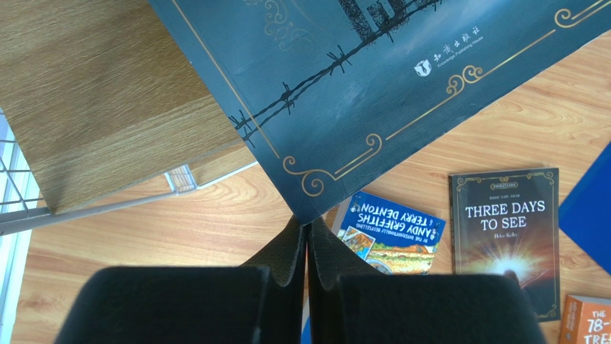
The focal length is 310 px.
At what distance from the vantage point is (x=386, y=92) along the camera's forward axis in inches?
4.05

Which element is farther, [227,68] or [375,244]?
[375,244]

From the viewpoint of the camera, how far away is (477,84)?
0.330 ft

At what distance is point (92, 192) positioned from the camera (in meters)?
0.13

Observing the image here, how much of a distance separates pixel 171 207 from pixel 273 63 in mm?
317

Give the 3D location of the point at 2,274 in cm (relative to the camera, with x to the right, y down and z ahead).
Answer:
(-34.7, 11.3, 34.7)

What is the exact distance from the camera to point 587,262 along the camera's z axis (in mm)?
436

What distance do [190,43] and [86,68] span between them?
62 mm

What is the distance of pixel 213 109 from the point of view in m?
0.13

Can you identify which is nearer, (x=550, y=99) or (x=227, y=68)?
(x=227, y=68)

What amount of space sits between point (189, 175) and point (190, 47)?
0.953ft

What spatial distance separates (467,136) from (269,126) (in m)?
0.38

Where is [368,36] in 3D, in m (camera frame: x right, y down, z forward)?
(0.019, -0.045, 0.101)

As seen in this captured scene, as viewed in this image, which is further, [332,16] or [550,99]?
[550,99]

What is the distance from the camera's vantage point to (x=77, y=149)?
0.13 meters

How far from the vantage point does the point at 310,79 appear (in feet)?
0.34

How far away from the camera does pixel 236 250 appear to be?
379mm
